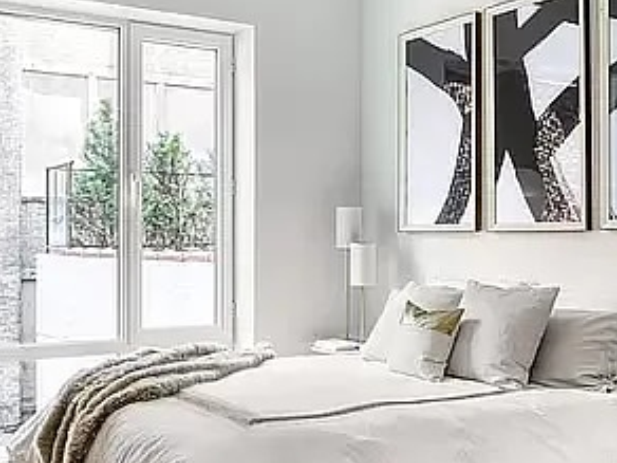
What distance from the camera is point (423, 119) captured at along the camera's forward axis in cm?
518

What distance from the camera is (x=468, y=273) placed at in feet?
15.9

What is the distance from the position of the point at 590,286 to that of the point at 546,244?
1.05 ft

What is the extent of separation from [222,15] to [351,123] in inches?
40.2

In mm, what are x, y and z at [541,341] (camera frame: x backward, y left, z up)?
(-3876, -951, -451)

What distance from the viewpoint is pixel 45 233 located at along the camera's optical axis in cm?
484

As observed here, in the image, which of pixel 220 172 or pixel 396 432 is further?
pixel 220 172

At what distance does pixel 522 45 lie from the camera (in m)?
4.56

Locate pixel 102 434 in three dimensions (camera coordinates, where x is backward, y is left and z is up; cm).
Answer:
(-308, 69, -68)

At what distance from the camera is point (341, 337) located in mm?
5597

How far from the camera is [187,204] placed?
17.4ft

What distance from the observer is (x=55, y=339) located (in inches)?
191

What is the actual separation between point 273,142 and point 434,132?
2.98 ft

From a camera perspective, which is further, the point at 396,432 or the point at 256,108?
the point at 256,108

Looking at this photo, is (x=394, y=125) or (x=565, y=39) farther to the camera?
(x=394, y=125)

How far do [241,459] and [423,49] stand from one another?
317 centimetres

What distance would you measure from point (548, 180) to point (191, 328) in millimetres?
2115

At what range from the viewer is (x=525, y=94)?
4546 millimetres

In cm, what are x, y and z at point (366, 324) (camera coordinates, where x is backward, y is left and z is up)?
(-558, -34, -55)

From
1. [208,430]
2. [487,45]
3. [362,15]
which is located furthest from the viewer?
[362,15]

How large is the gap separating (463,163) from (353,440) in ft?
7.96

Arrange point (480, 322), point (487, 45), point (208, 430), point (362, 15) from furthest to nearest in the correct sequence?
point (362, 15) → point (487, 45) → point (480, 322) → point (208, 430)

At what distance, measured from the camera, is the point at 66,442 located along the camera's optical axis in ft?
10.5
